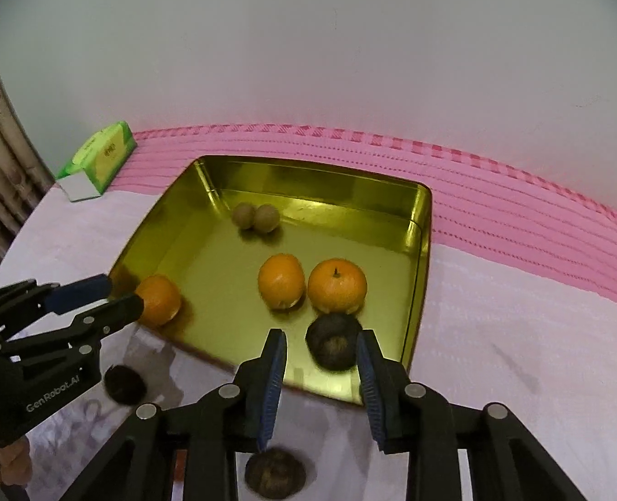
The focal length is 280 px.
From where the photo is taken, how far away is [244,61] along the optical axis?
0.990 ft

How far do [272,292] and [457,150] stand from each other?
11.09 inches

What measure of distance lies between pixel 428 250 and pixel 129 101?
1.812 ft

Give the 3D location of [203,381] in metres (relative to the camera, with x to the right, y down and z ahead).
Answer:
(-0.079, 0.096, 0.182)

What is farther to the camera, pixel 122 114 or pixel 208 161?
pixel 122 114

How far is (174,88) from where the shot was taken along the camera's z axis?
0.359 metres

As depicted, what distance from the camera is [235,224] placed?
27.1 centimetres

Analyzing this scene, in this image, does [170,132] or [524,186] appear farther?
[170,132]

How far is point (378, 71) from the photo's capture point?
0.874 feet

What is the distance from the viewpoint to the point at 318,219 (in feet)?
0.857

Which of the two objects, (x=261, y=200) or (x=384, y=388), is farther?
(x=261, y=200)

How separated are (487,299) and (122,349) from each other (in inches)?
12.52

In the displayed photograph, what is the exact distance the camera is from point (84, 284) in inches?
5.85

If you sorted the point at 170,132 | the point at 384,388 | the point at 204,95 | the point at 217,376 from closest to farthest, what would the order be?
the point at 384,388
the point at 217,376
the point at 204,95
the point at 170,132

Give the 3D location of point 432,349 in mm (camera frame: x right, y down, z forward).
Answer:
(88, 70, 178)

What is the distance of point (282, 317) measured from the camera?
0.680ft

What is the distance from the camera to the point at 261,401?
2.88 inches

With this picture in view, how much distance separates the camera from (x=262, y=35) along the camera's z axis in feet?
0.877

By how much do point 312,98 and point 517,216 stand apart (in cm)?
28.0

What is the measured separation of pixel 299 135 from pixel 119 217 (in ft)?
0.849

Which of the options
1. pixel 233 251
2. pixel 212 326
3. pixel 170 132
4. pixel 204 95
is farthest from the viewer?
pixel 170 132

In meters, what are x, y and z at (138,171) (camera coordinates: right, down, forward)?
(-0.263, -0.125, 0.367)

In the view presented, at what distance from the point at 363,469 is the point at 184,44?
0.510m
